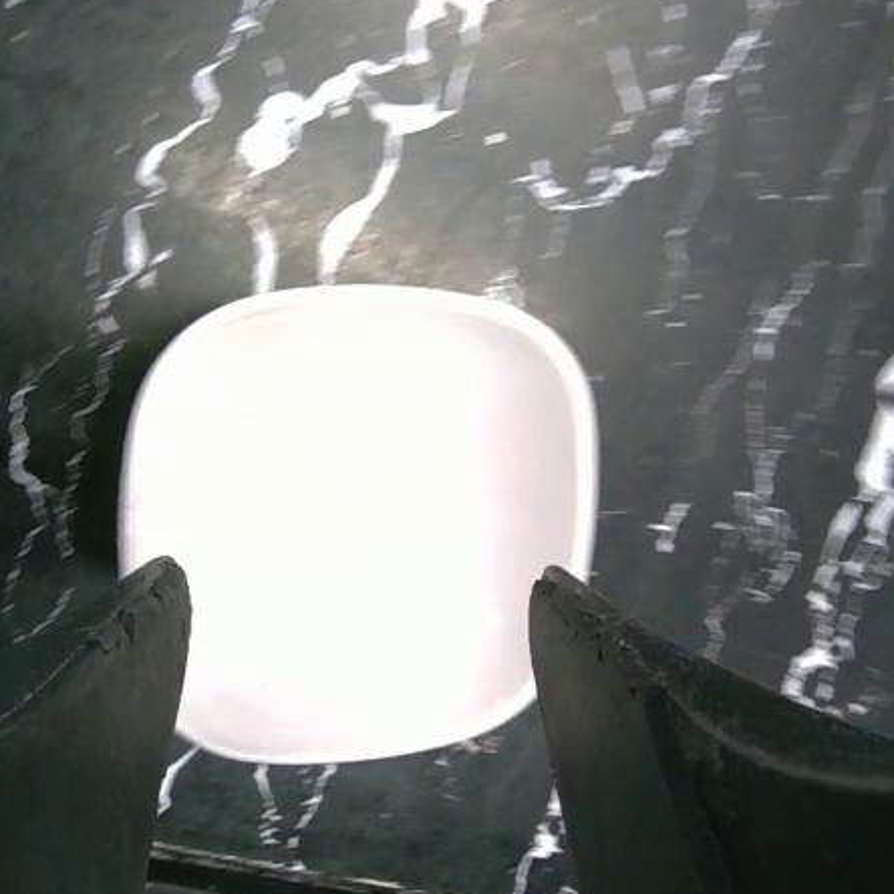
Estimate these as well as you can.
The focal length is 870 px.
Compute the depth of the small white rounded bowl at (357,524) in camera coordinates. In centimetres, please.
approximately 19.2 cm
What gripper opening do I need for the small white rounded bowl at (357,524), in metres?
approximately 0.104 m
